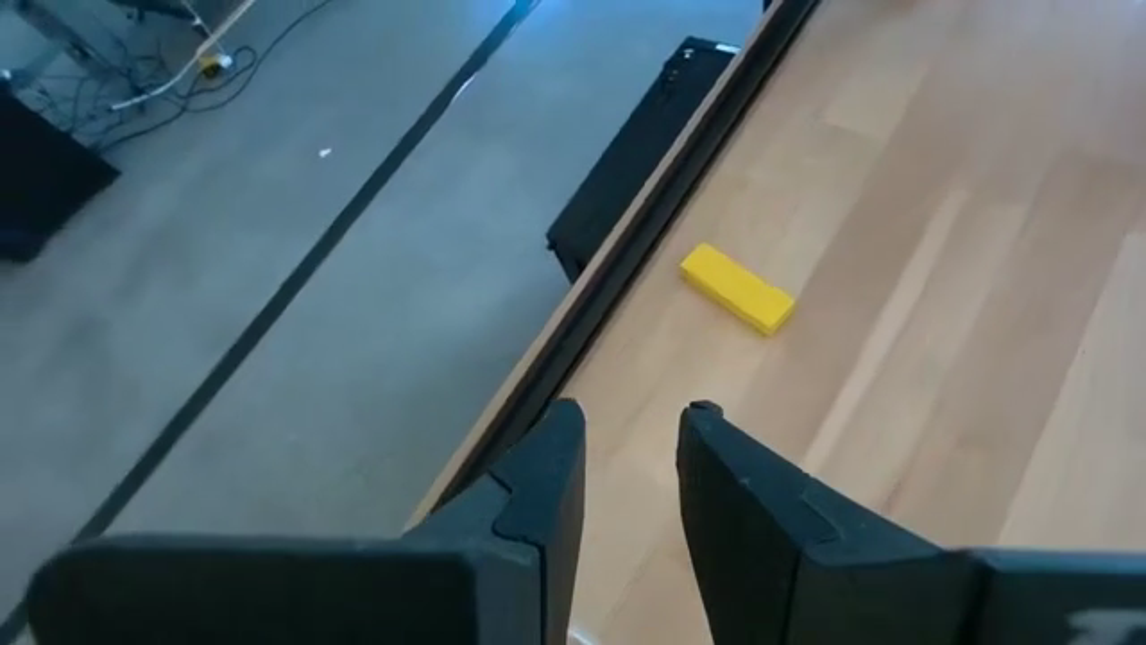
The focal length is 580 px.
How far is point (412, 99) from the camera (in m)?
1.85
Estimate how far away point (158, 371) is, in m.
1.58
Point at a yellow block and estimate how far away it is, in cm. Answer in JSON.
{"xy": [761, 305], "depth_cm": 35.7}
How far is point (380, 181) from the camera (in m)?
1.71
